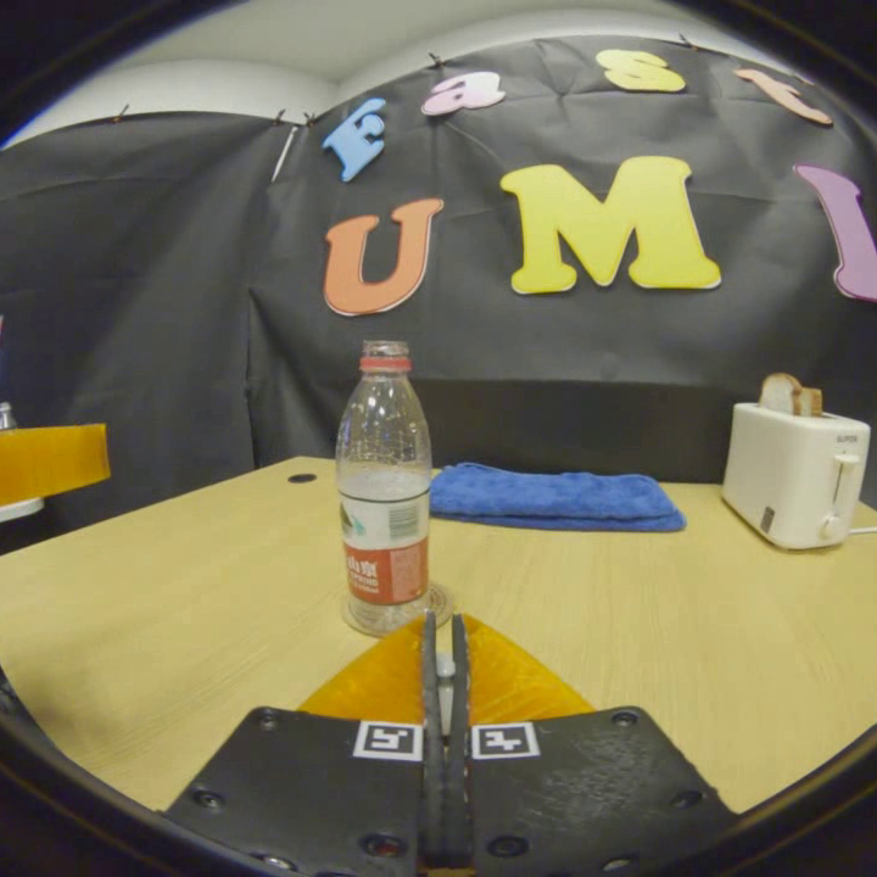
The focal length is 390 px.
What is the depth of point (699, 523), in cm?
42.2
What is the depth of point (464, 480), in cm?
61.1
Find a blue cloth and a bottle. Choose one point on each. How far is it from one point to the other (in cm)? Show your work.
Blue cloth: pixel (558, 497), depth ≈ 50.9 cm
Bottle: pixel (385, 487), depth ≈ 23.8 cm
Difference in the image plane ≈ 19.3 cm
Depth difference = 50.9 − 23.8 = 27.1 cm
Straight-line distance = √(difference in the image plane² + depth difference²) = √(19.3² + 27.1²) = 33.3 cm
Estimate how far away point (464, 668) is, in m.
0.10
